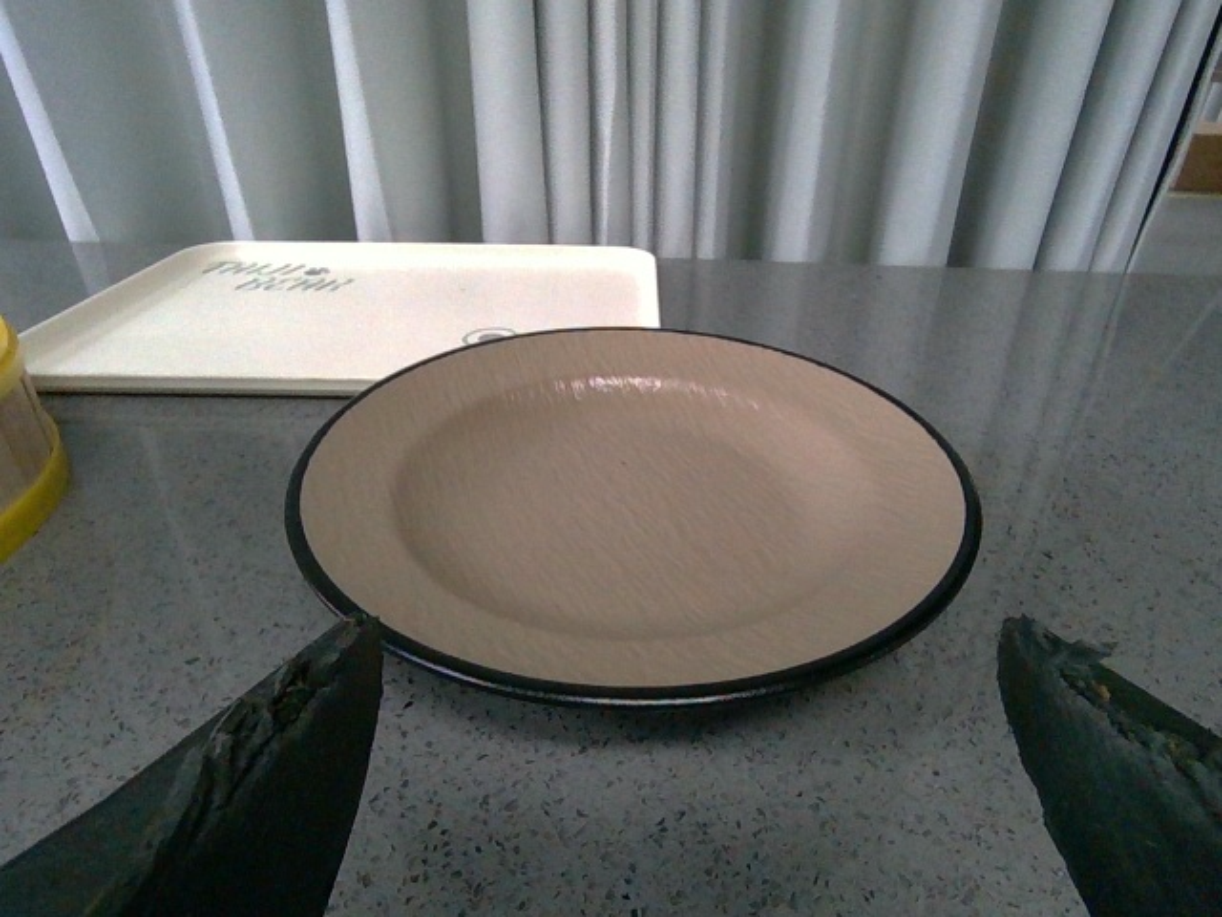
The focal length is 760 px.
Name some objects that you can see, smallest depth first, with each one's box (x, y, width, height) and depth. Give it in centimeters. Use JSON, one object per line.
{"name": "brown plate", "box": [286, 329, 695, 376], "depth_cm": 28.6}
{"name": "yellow and beige cup", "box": [0, 317, 69, 245], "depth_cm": 30.7}

